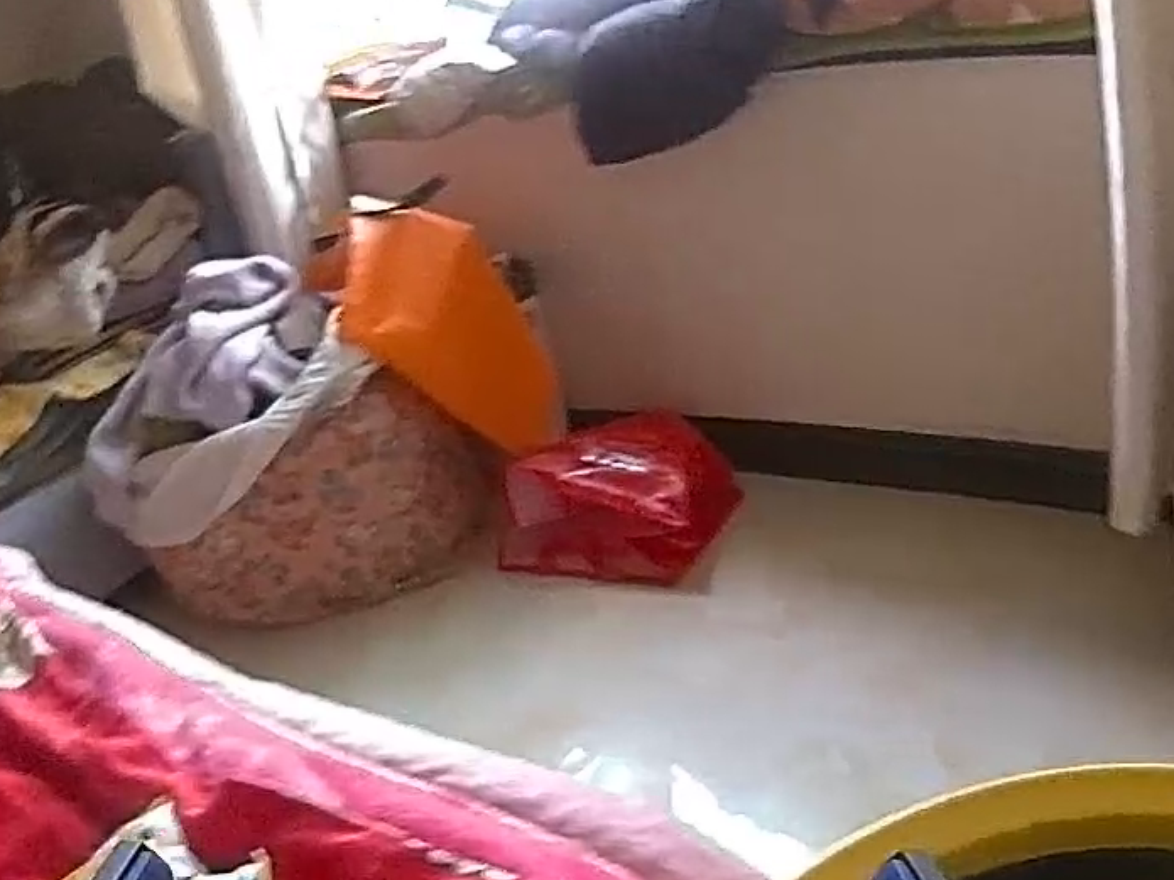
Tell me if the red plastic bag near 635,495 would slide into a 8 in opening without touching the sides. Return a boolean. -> False
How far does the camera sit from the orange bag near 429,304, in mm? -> ~1483 mm.
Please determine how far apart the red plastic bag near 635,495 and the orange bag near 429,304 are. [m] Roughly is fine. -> ~0.41 m.
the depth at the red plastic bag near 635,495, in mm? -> ~1483 mm.
